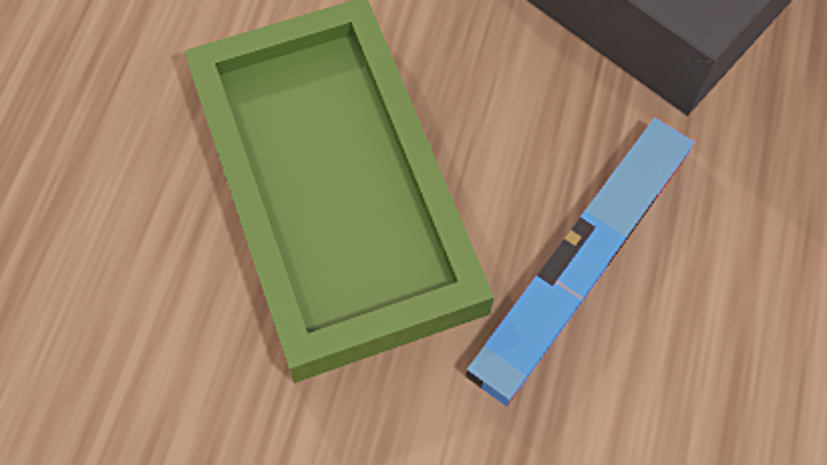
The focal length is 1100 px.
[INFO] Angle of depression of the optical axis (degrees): 67
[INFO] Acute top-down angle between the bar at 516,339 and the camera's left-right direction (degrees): 53
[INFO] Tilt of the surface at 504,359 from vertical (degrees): 90
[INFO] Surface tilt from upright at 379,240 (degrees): 90
